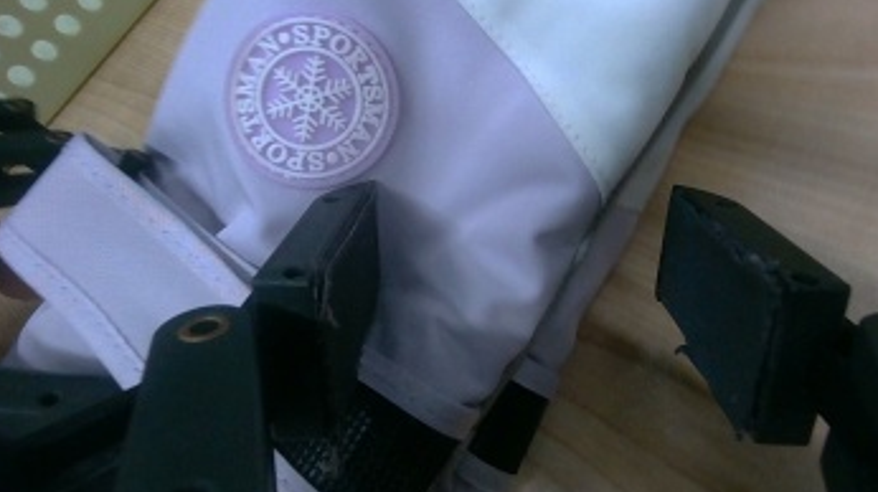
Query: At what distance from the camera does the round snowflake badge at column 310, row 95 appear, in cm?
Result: 10.1 centimetres
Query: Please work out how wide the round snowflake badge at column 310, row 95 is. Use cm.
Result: 3.1 centimetres
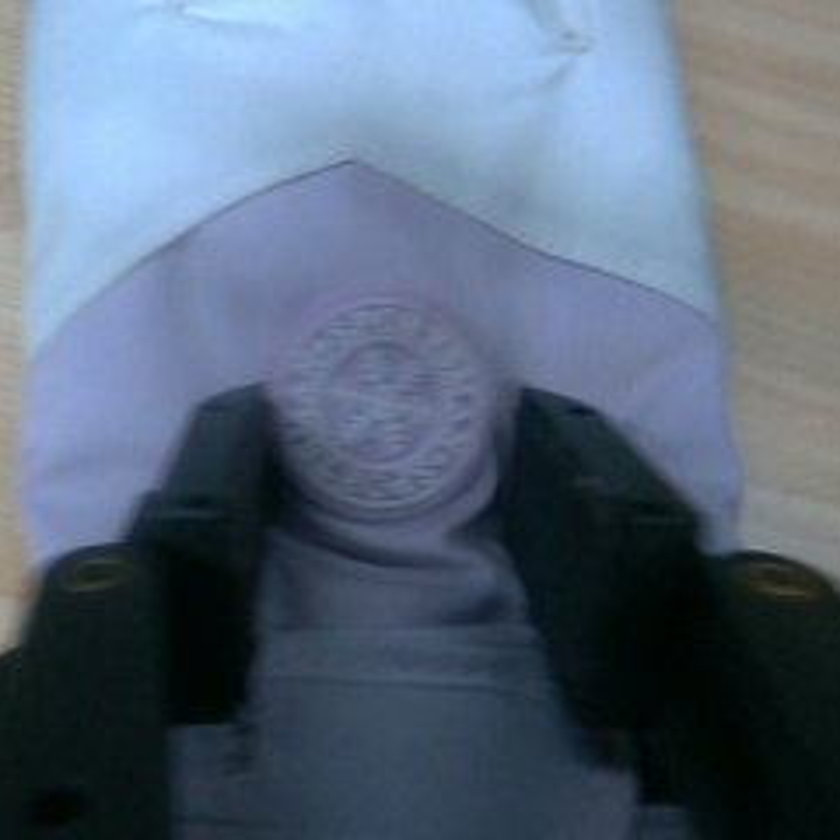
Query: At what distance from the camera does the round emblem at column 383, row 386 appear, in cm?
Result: 9.7 centimetres
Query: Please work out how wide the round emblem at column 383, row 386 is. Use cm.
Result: 2.9 centimetres
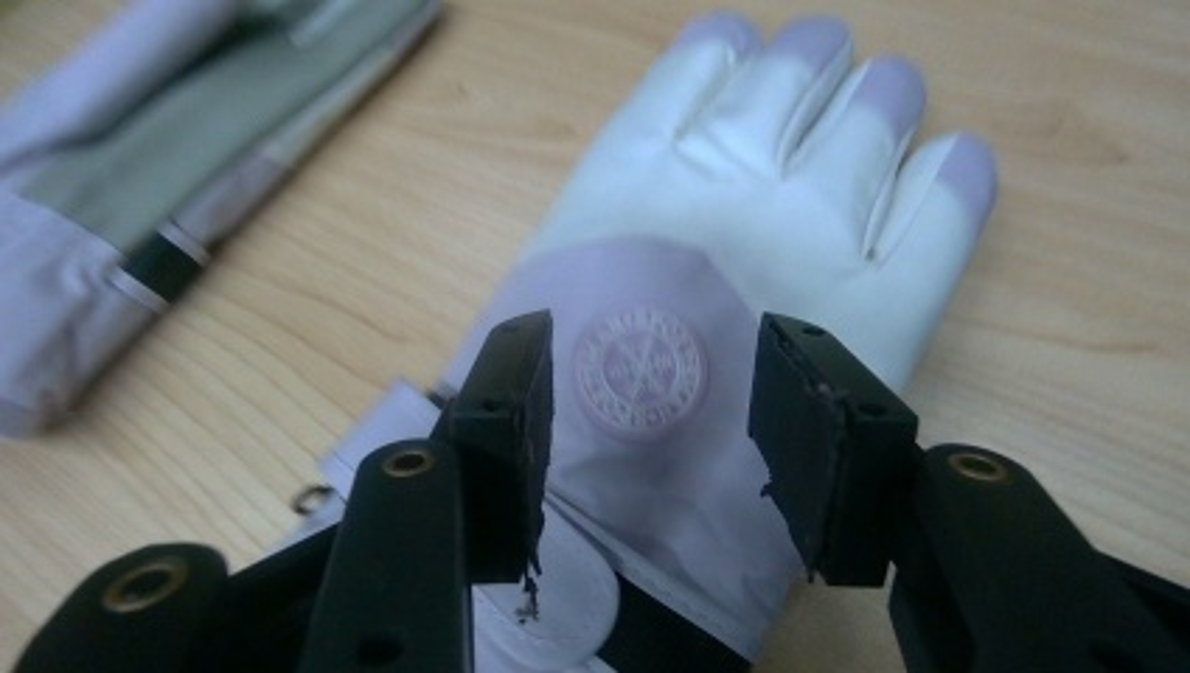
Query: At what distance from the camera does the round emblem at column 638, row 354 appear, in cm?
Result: 14.2 centimetres
